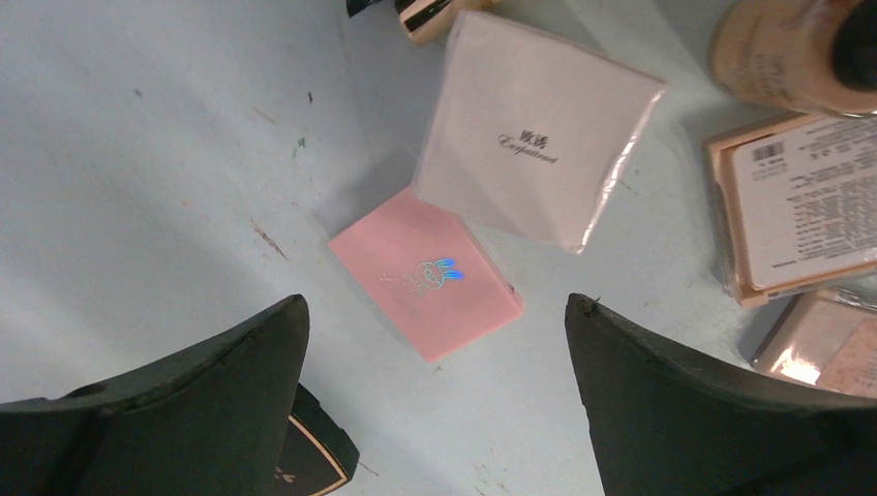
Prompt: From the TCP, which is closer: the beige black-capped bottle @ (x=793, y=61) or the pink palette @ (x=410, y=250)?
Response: the pink palette

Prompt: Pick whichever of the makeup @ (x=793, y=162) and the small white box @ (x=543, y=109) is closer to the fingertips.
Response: the small white box

